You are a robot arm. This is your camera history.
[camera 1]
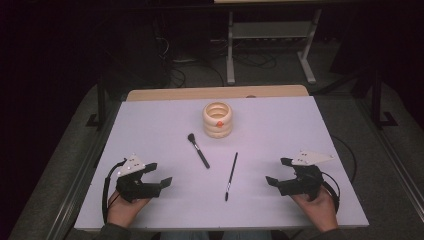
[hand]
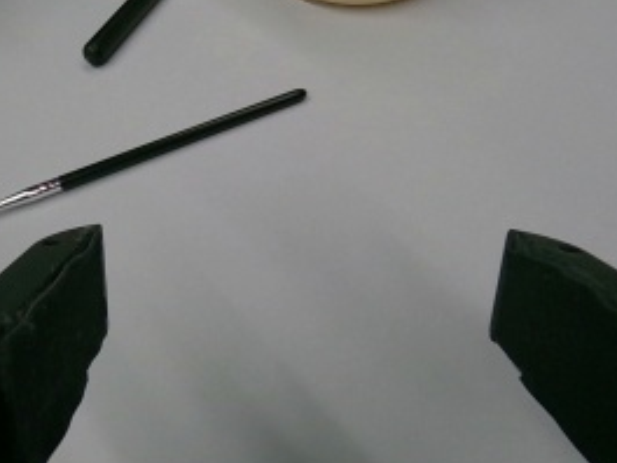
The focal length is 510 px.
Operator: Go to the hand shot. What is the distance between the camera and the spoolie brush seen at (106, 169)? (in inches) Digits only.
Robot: 8.0
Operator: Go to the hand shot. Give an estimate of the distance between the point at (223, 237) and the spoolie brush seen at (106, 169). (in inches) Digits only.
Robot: 2.4
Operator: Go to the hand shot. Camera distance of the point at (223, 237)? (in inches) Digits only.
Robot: 7.3
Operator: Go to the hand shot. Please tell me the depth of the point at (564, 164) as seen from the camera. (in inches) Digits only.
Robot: 8.3
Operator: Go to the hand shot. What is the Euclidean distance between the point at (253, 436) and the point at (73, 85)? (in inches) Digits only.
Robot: 7.5
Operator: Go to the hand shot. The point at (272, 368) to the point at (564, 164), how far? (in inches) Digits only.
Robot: 5.6
